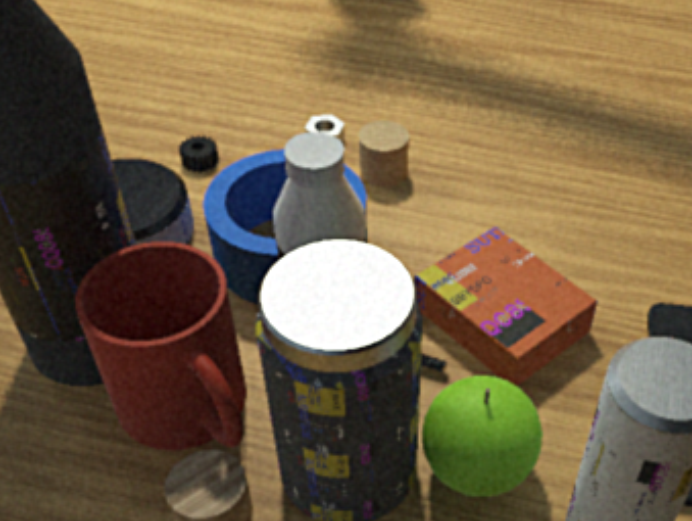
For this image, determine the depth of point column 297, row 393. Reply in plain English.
The photo places point column 297, row 393 at a depth of 39.6 cm.

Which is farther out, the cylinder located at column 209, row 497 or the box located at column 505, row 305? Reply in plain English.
Of the cylinder located at column 209, row 497 and the box located at column 505, row 305, the one with the larger depth is the box.

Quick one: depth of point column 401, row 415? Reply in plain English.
The depth at point column 401, row 415 is 41.9 cm.

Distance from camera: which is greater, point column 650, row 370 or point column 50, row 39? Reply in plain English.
Of point column 650, row 370 and point column 50, row 39, the more distant from the viewpoint is point column 50, row 39.

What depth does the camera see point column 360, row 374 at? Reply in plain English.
In camera coordinates, point column 360, row 374 has a depth of 38.6 cm.

